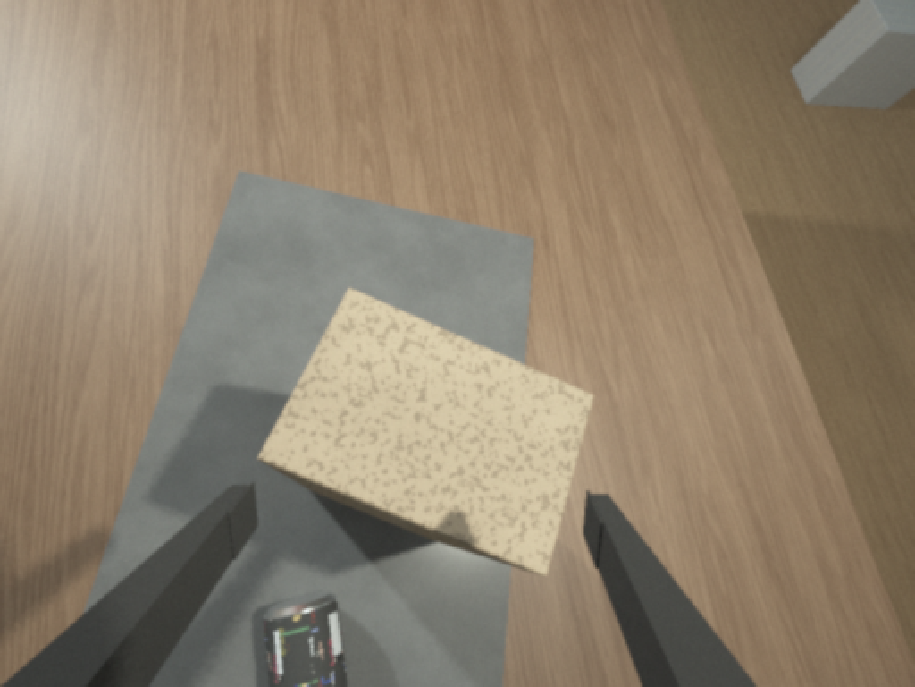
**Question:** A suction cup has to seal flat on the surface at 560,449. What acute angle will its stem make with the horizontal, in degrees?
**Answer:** Roughly 90 degrees.

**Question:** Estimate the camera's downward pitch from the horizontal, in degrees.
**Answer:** Roughly 67 degrees.

